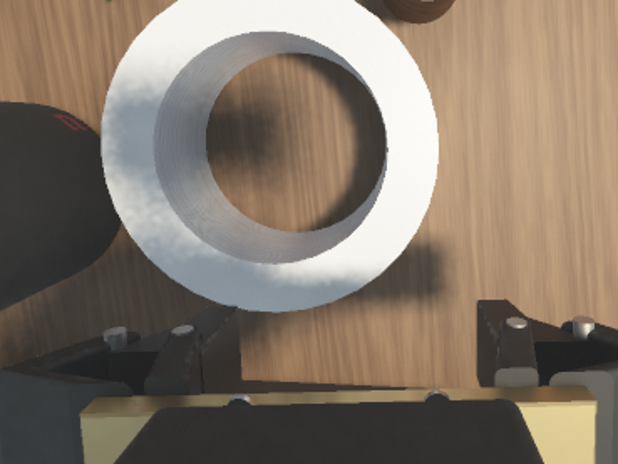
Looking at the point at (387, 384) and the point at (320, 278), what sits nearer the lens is the point at (320, 278).
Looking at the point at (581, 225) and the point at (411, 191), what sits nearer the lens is the point at (411, 191).
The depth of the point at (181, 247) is 17 cm.
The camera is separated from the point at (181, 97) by 18 cm.
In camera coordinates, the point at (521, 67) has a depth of 19 cm.
